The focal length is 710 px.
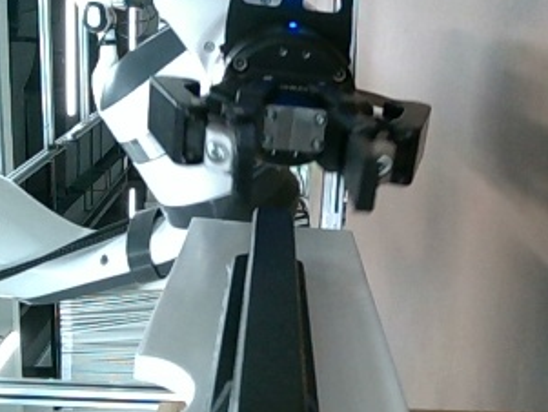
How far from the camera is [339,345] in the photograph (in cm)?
18.4

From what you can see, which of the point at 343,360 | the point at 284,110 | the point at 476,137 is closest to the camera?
the point at 343,360

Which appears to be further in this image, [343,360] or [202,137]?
[202,137]

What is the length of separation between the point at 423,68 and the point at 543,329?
0.40 meters

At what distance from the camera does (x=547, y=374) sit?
14.85 inches

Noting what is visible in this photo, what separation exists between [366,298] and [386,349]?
1.20 inches

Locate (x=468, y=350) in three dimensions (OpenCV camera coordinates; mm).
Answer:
(148, 110, 532)

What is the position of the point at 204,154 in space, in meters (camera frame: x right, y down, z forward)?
(-0.031, -0.024, 0.323)

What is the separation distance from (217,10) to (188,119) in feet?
0.21

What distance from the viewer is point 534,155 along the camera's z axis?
406 millimetres

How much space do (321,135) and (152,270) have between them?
0.749ft

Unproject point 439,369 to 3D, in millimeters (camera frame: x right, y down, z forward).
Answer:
(147, 143, 621)

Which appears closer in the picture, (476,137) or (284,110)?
(284,110)

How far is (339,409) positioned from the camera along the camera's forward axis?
0.513ft

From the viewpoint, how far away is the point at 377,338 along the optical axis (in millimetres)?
188

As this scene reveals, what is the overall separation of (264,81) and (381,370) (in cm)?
16.9

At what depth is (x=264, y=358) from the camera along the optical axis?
155 millimetres

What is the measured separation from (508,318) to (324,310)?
0.28 m

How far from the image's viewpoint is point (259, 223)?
222 millimetres

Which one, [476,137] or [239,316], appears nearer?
[239,316]

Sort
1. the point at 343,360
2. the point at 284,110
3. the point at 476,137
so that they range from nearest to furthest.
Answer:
the point at 343,360 < the point at 284,110 < the point at 476,137

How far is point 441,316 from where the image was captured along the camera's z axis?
0.62 meters

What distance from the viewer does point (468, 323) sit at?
53.5 centimetres
